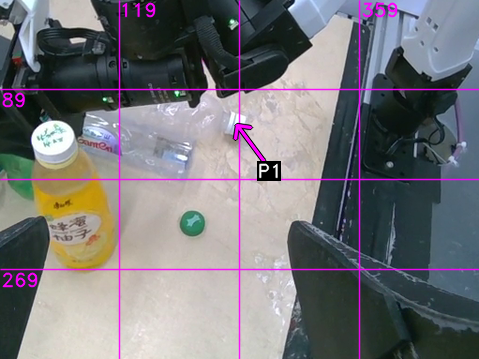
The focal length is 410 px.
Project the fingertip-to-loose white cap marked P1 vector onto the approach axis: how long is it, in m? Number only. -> 0.324
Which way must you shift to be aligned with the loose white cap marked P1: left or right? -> right
